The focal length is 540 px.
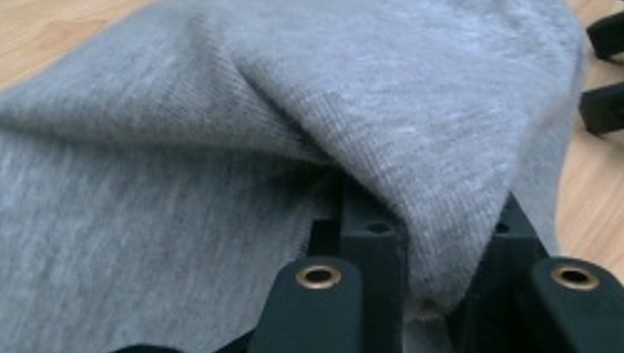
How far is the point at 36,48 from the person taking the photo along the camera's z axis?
28.7 centimetres

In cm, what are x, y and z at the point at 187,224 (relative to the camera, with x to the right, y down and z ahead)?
(-2.8, 1.1, 12.6)

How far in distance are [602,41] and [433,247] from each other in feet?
0.99

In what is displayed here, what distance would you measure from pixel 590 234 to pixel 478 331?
0.18 m

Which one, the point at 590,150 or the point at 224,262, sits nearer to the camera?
the point at 224,262

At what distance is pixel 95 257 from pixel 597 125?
0.823ft

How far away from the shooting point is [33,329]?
11.6 cm

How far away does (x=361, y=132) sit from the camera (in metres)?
0.09

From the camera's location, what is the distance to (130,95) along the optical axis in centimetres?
11.3

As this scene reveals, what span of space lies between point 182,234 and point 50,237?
0.090 feet

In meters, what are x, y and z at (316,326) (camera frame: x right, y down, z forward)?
(0.001, 0.017, 0.063)

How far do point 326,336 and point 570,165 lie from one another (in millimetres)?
238

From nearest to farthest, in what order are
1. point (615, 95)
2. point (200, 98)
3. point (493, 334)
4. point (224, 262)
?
point (493, 334) → point (200, 98) → point (224, 262) → point (615, 95)

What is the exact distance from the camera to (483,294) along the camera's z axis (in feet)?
0.27

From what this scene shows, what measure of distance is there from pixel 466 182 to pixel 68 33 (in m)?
0.28

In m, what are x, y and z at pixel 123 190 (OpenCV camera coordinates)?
(-0.042, 0.003, 0.125)

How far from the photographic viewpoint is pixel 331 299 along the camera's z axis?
0.222ft

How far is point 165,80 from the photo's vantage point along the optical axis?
0.11 meters

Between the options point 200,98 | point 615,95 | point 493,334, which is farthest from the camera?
point 615,95

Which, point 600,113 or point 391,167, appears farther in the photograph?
point 600,113

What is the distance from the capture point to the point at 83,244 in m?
0.12

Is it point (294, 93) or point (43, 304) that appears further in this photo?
point (43, 304)

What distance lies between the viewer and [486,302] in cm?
8.2
